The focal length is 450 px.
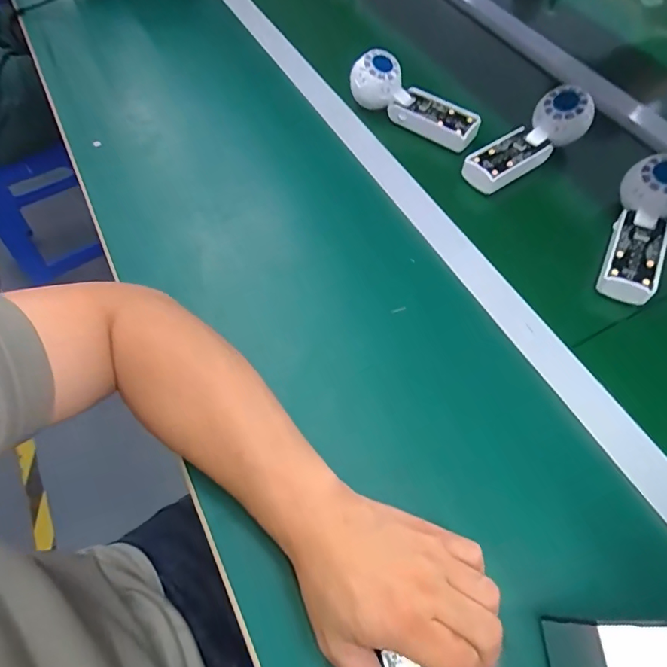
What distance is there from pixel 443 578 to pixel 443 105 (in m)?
0.52

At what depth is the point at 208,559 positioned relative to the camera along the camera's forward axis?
511mm

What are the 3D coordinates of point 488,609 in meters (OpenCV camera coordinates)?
(0.089, 0.159, 0.259)

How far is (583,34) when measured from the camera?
3.108 feet

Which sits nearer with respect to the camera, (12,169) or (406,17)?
(12,169)

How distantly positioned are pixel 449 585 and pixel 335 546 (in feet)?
0.23

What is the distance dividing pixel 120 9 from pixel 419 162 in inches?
19.02

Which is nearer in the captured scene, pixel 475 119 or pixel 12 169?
pixel 475 119

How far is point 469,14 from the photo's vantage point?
1275 millimetres

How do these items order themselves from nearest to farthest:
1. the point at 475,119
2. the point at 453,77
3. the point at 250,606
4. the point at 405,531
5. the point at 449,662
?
1. the point at 449,662
2. the point at 405,531
3. the point at 250,606
4. the point at 475,119
5. the point at 453,77

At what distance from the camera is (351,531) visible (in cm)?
27.9

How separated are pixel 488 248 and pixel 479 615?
457 millimetres

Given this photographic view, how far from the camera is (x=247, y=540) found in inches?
12.63

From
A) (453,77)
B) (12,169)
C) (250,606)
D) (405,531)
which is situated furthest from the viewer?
(453,77)

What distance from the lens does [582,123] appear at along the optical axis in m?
0.51

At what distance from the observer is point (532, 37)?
127.1cm

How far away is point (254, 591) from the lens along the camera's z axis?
12.44 inches

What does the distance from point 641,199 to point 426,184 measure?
23.8cm

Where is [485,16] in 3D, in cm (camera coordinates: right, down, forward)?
(43.0, -89.3, 126.6)

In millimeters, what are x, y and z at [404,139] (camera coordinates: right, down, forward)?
(93, -253, 585)

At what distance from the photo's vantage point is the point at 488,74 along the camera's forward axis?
137.7cm

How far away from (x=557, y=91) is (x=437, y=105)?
0.443 feet
